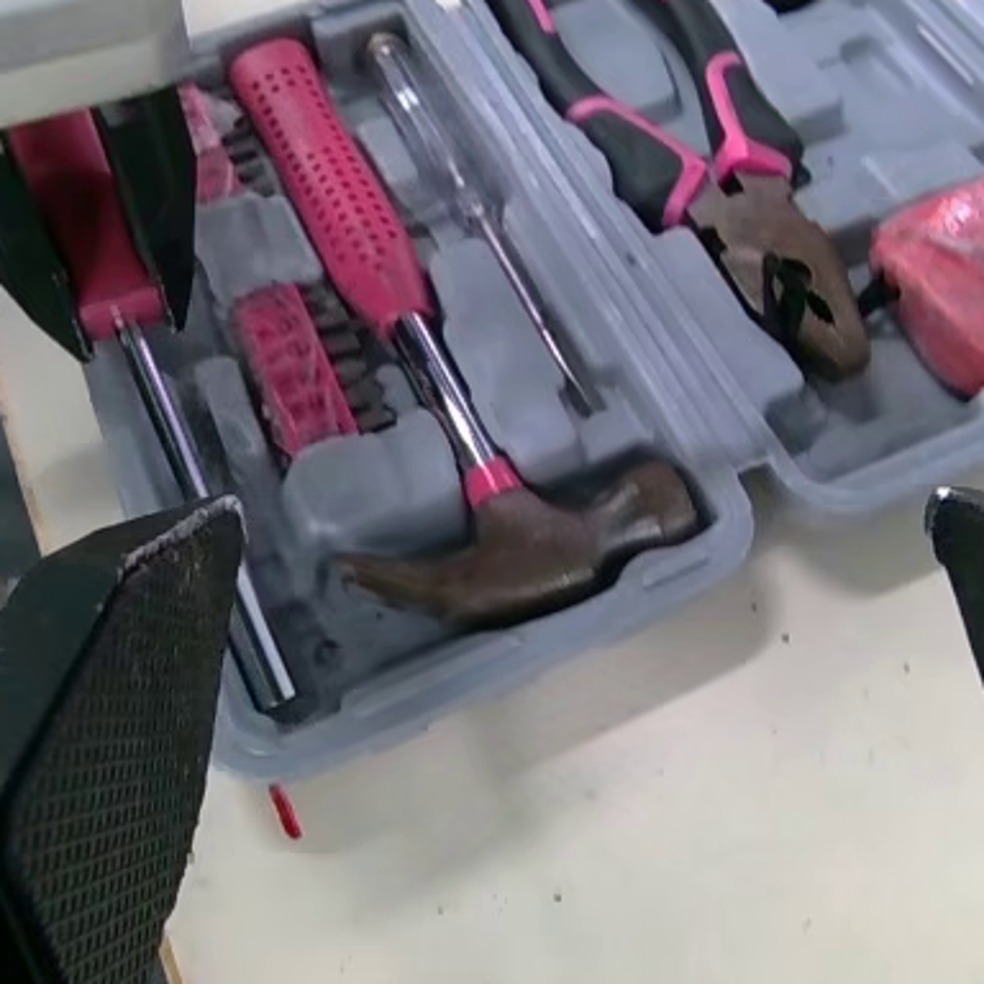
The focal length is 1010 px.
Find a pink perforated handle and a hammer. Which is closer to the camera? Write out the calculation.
Pink perforated handle: at (354, 226), depth ≈ 24.8 cm
Hammer: at (536, 557), depth ≈ 20.6 cm
Depths: 20.6 < 24.8
Closer: hammer
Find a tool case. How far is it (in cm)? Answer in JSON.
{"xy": [913, 85], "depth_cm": 27.0}
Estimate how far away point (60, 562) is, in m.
0.077
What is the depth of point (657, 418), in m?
0.221
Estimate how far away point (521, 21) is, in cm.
28.2
